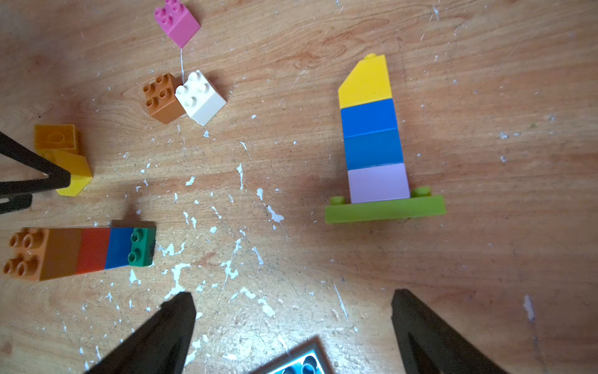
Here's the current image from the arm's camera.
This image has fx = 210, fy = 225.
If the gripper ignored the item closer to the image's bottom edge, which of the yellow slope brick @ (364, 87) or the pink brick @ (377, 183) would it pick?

the yellow slope brick

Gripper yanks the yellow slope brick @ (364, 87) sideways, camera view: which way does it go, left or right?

left

